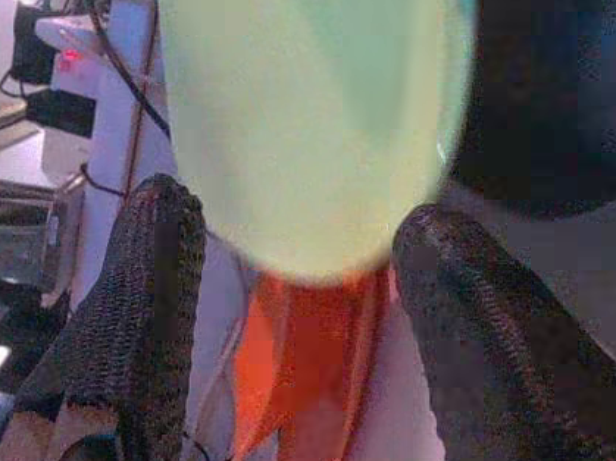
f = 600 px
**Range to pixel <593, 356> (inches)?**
About 2.7 in

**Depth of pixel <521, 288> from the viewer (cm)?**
About 7.8 cm

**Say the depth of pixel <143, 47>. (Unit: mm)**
About 508 mm

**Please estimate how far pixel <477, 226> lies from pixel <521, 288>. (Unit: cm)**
About 1.7 cm

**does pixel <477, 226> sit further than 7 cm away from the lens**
Yes

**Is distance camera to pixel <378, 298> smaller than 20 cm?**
No

